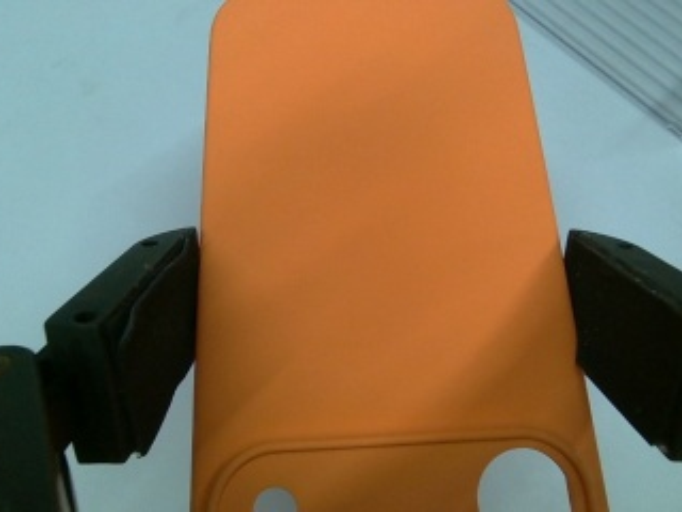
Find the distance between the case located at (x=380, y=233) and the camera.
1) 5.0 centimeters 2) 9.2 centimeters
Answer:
2)
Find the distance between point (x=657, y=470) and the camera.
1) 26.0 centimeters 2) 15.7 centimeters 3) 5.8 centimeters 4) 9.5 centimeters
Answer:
2)
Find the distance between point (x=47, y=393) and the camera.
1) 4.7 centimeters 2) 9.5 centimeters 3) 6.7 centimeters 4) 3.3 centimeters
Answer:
3)
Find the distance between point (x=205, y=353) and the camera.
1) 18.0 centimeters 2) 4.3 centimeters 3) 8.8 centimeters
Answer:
3)
